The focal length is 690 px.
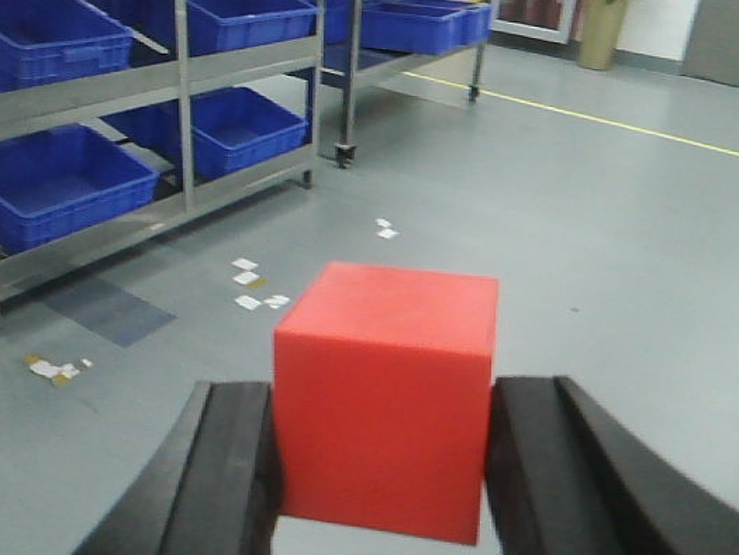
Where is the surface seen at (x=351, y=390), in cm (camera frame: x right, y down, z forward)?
(-0.3, 1.7, 10.5)

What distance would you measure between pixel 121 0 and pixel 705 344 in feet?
6.539

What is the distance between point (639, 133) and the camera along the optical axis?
137.64 inches

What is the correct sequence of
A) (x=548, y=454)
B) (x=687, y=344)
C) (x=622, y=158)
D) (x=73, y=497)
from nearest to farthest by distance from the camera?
(x=548, y=454), (x=73, y=497), (x=687, y=344), (x=622, y=158)

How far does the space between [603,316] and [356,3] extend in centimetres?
147.9

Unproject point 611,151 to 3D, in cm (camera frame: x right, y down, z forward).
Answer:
(112.2, -58.5, 319.7)

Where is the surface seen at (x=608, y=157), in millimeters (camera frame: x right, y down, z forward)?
(1087, -548, 3137)

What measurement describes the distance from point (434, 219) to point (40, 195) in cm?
124.9

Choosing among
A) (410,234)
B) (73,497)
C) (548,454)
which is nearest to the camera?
(548,454)

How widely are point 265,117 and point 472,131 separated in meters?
1.173

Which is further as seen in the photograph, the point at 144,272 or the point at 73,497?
the point at 144,272

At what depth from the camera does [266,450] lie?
0.103 meters

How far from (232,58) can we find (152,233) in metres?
0.596

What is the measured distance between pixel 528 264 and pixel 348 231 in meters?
0.597

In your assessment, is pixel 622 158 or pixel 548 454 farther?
pixel 622 158

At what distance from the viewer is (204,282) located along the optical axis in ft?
6.523

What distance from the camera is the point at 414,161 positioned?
114.72 inches

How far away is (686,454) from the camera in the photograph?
4.953 feet

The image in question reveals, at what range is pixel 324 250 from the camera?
2.203 meters

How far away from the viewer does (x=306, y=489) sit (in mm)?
111

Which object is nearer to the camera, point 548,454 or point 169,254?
point 548,454

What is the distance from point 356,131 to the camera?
10.554ft

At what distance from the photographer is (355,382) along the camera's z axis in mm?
105
